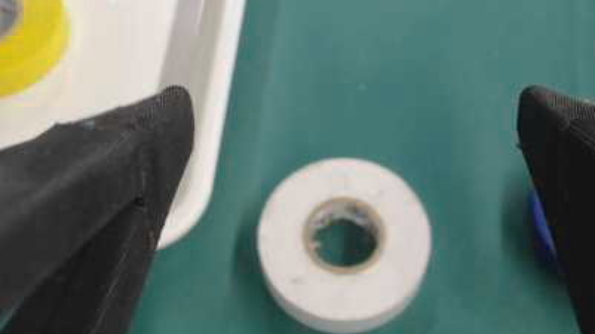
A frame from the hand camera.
1. How wide do my fingers need to spread to hold the white roll @ (334, 299)?
Options: 12.5 cm | 2.7 cm | 4.5 cm | 7.5 cm
7.5 cm
2. Say the depth of the white roll @ (334, 299).
Options: 39.9 cm | 73.7 cm | 21.6 cm
39.9 cm
